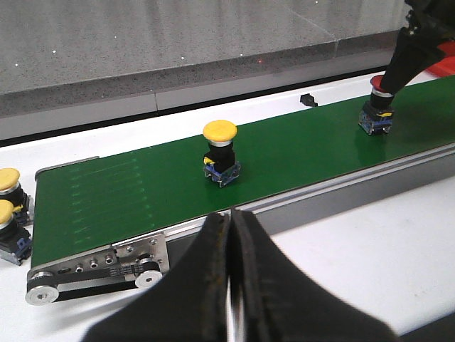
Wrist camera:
Prompt: The orange-yellow mushroom-capped button seen at (218,131) — how wide is it in reality?
Response: Approximately 3.7 centimeters

Prompt: distance from camera to the yellow button seen at (7,206)?
Response: Approximately 39.4 centimeters

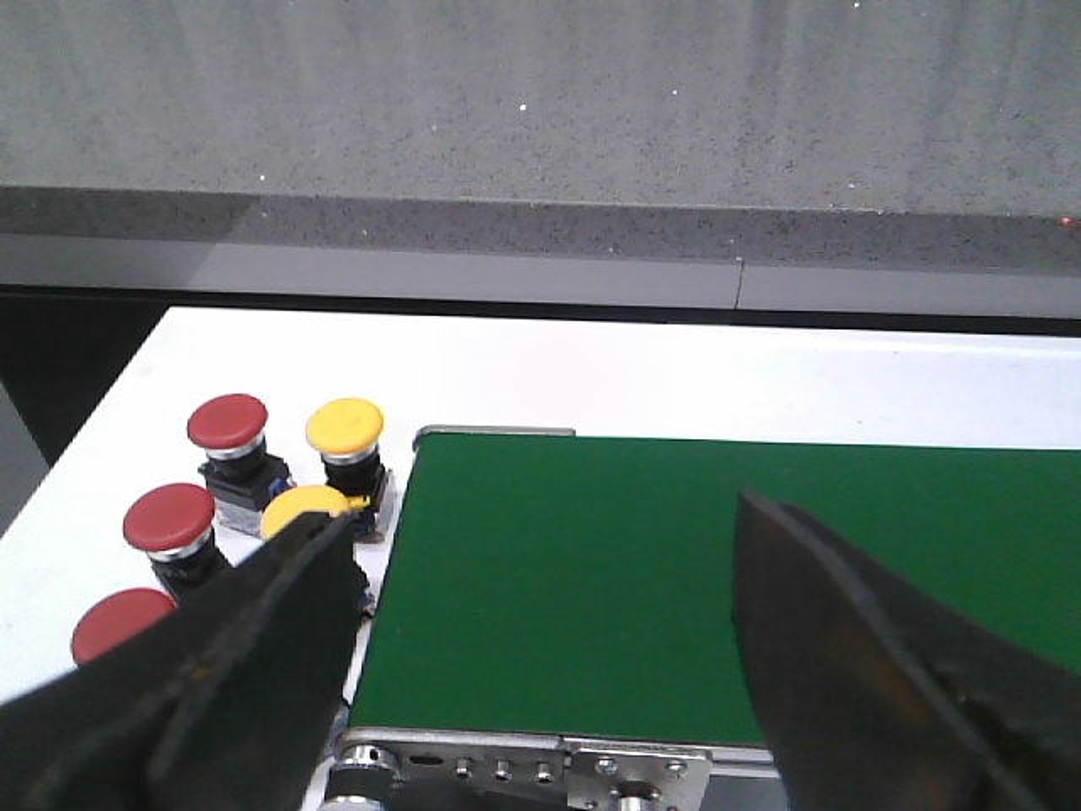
Prompt: The yellow button seen at (347,426) — how wide is it in reality?
Response: Approximately 3.6 centimeters

Prompt: distance from camera to the green conveyor belt?
Response: Approximately 33.7 centimeters

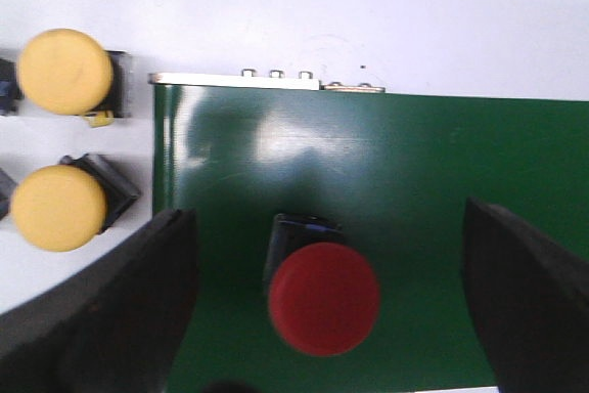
Prompt: The red button seen at (323,296) — how wide is it in reality?
Response: Approximately 3.9 centimeters

Prompt: distance from camera to the red button seen at (323,296)?
Response: Approximately 17.3 centimeters

